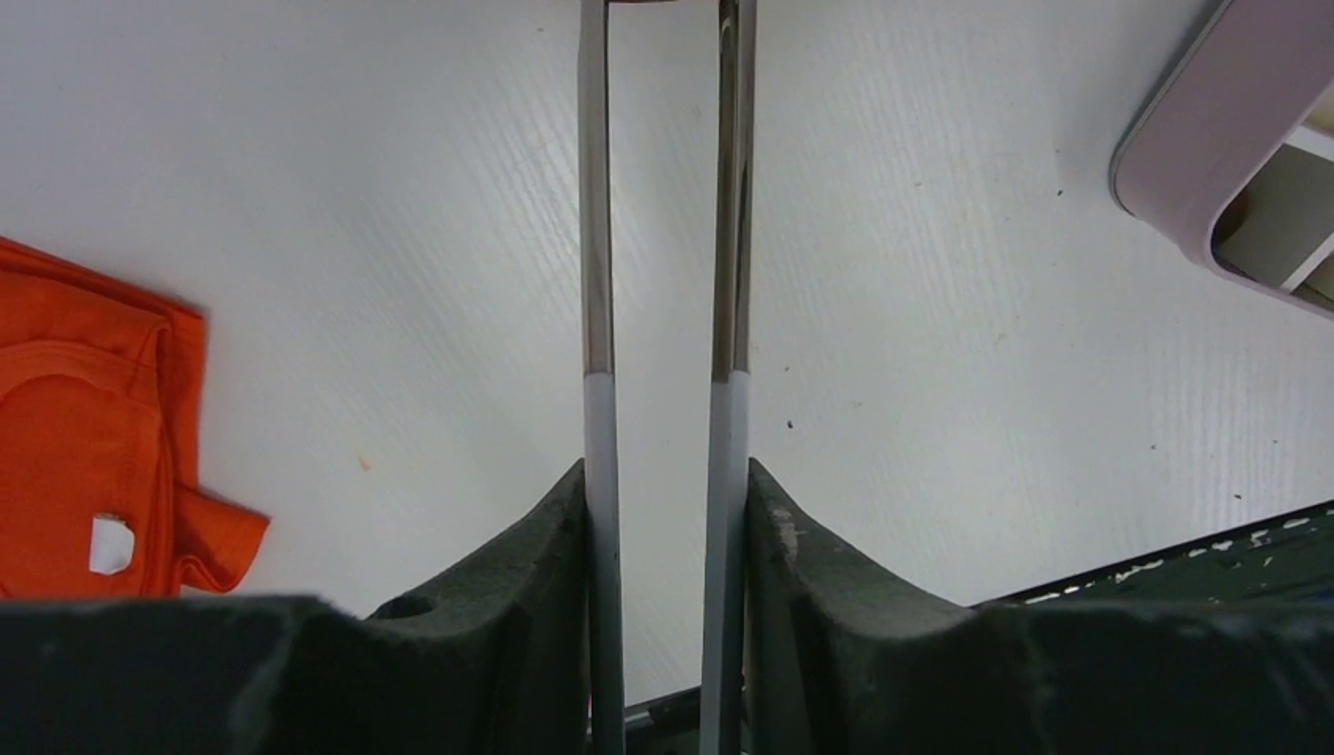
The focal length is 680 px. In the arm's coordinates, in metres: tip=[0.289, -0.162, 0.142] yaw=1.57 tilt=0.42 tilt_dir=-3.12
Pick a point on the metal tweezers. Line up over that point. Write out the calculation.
Metal tweezers: at (724, 541)
Where the gripper would land: (673, 277)
Error right in the picture ≈ 0.010 m
Error up in the picture ≈ 0.006 m, after correcting for the viewing angle (in raw pixels, the point is below the landing spot)
Picture right, in the arm's axes = (cos(yaw), sin(yaw)) = (cos(1.57), sin(1.57)) = (0.001, 1.000)
Picture up, in the arm's axes = (-sin(yaw), cos(yaw)) = (-1.000, 0.001)
Move = error right × picture right + error up × picture up = 0.010 × (0.001, 1.000) + 0.006 × (-1.000, 0.001) = (-0.006, 0.010) m
Target = tip + move = (0.289, -0.162) + (-0.006, 0.010) = (0.283, -0.152) m
Length of the move = √((-0.006)² + 0.010²) = 0.012 m
Lined up before moving (within 0.02 m)? 0.012 < 0.02, so yes
